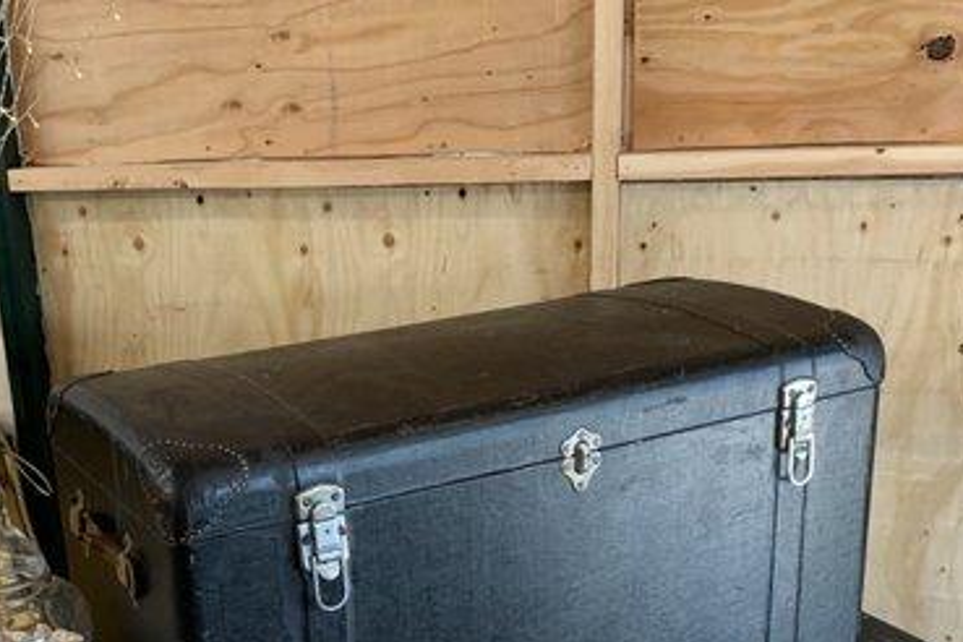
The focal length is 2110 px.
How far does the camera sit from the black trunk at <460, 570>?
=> 205.2 cm
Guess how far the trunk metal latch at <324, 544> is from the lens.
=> 196.1 cm
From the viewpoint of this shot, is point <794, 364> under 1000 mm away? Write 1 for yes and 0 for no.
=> 0
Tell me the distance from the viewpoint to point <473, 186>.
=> 268.7 cm
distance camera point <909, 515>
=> 276.5 cm
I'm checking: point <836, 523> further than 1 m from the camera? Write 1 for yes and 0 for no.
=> 1
